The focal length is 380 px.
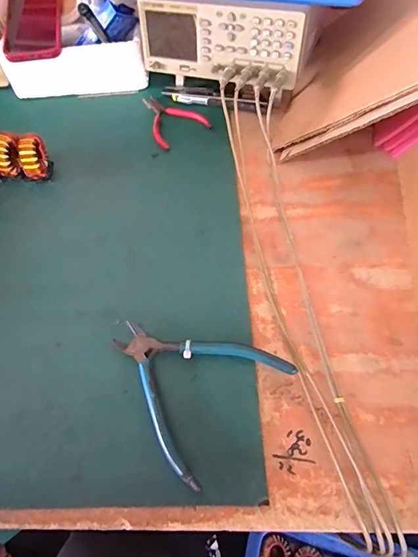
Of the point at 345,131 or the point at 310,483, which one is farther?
the point at 345,131

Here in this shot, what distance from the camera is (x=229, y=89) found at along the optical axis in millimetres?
464

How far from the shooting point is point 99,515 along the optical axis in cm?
27.3

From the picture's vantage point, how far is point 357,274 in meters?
0.381

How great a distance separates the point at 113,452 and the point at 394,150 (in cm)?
46.0

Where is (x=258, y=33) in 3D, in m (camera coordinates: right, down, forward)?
(0.059, -0.289, 0.445)

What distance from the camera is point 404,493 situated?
0.274 meters

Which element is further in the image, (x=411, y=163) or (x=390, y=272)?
(x=411, y=163)

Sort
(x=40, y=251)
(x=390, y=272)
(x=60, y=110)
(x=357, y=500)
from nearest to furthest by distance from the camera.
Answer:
(x=357, y=500) → (x=390, y=272) → (x=40, y=251) → (x=60, y=110)

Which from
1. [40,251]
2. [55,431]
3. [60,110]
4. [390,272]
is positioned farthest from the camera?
[60,110]

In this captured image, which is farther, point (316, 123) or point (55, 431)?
point (316, 123)

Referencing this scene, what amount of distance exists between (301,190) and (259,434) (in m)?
0.284

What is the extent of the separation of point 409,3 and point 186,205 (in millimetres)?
382

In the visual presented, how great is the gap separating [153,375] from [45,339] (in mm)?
115

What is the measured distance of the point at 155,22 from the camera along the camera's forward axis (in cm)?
47.5

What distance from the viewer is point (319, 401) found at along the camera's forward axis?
0.310 m

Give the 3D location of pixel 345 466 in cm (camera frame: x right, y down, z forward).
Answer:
(10.3, 14.2, 28.4)

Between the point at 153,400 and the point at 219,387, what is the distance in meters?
0.056

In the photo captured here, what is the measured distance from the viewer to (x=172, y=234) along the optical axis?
0.425 m

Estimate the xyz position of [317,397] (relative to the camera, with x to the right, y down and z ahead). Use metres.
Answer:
(0.090, 0.098, 0.312)

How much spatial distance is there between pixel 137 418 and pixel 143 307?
4.26 inches

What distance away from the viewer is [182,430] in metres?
0.305

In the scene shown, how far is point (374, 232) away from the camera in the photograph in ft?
1.343
